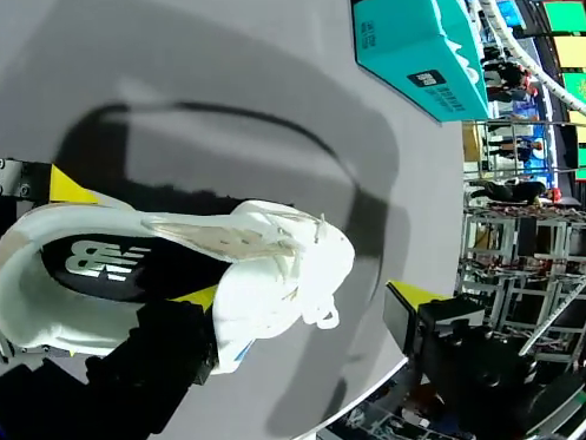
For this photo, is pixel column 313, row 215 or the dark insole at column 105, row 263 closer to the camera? the dark insole at column 105, row 263
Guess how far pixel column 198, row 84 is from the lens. approximately 185 mm
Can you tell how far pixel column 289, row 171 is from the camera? approximately 256 mm
